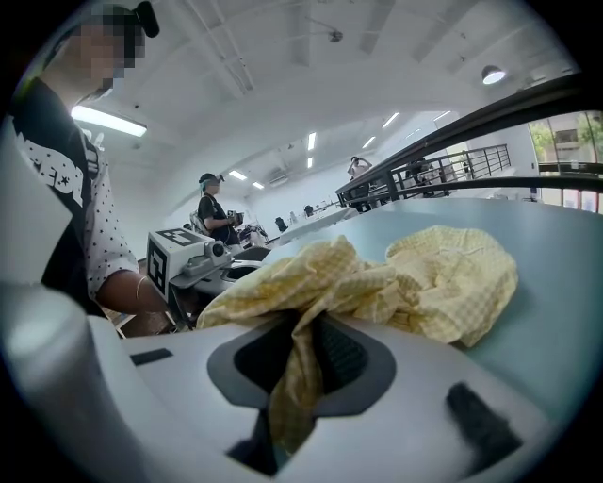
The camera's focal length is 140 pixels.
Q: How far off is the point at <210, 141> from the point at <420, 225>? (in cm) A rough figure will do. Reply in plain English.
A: distance from the point at <420, 225> to the point at <210, 141> is roughly 329cm
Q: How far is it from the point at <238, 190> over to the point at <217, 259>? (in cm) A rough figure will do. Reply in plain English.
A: Measured point to point, the point at <238, 190> and the point at <217, 259> are 581cm apart.
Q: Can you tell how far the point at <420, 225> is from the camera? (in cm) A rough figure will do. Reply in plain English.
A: The point at <420, 225> lies at roughly 32cm from the camera.
